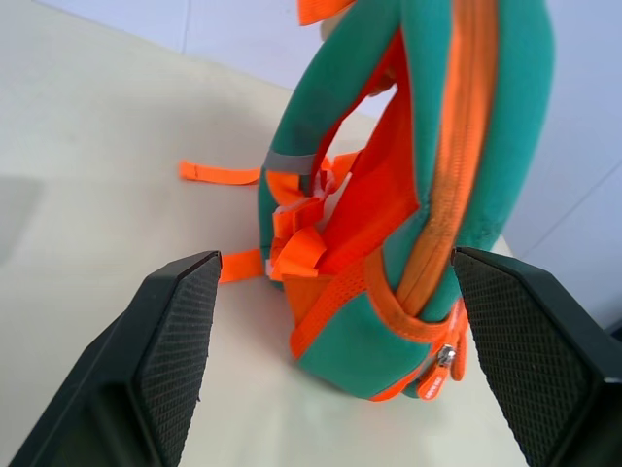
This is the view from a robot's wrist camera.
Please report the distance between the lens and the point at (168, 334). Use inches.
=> 3
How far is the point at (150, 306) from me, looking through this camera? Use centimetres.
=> 7
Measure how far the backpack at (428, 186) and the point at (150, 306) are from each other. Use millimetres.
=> 116
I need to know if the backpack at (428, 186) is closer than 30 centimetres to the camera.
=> Yes
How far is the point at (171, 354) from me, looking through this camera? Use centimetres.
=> 7
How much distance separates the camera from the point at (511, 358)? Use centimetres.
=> 8
